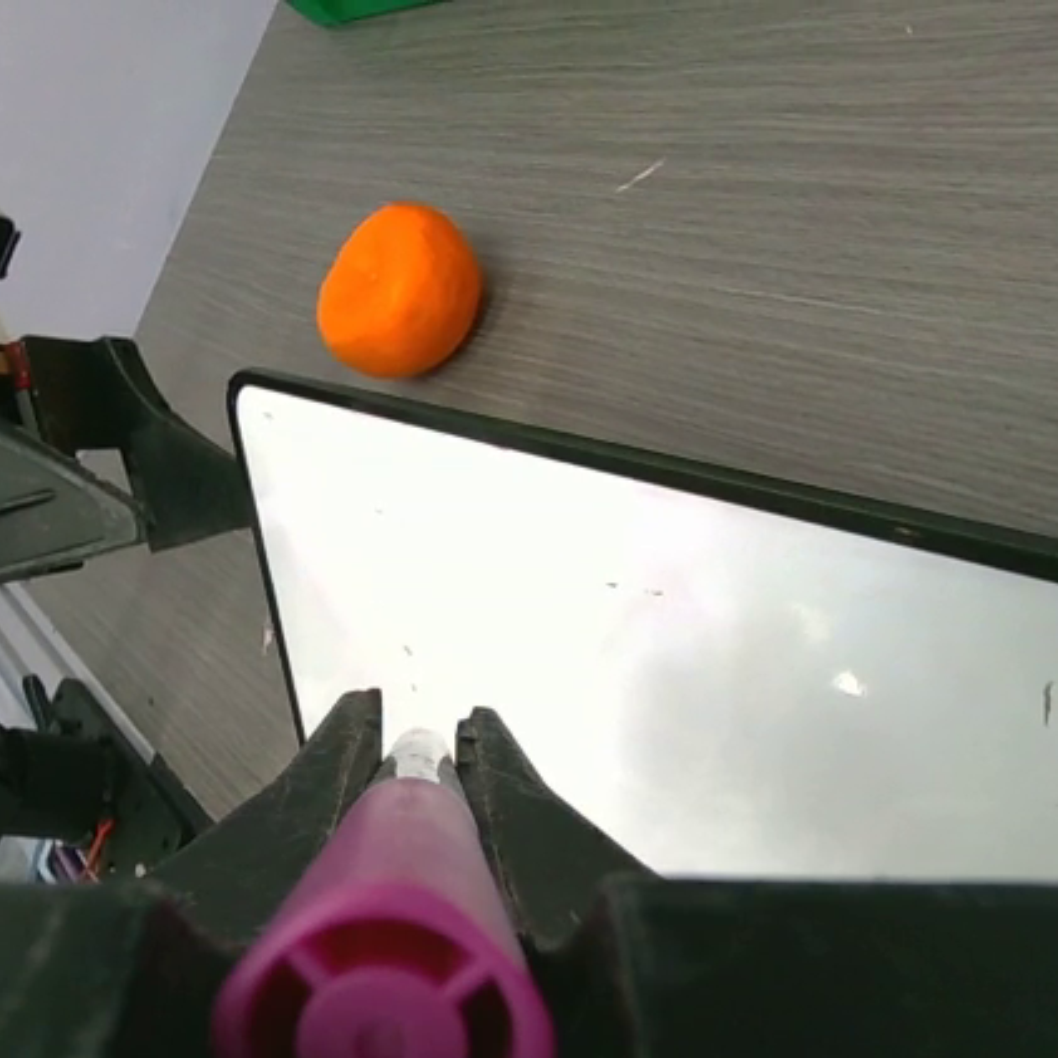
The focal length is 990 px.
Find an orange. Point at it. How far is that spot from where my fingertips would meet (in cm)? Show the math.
Where the fingertips would meet: at (417, 721), depth ≈ 14.9 cm
Orange: at (400, 290), depth ≈ 44.0 cm
Forward = object depth - fingertip depth = 44.0 - 14.9 = 29.1 cm
Right of the fingertips ≈ -1.3 cm
Down from the fingertips ≈ -15.7 cm
Straight-line distance = sqrt(forward^2 + right^2 + down^2) = sqrt(29.1^2 + (-1.3)^2 + (-15.7)^2) = 33.1 cm
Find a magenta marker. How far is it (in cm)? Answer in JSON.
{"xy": [385, 1036], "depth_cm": 5.6}
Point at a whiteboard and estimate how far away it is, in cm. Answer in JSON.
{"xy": [765, 697], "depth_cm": 20.2}
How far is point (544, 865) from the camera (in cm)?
8.4
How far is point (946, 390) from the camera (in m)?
0.313
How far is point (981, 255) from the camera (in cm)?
31.5
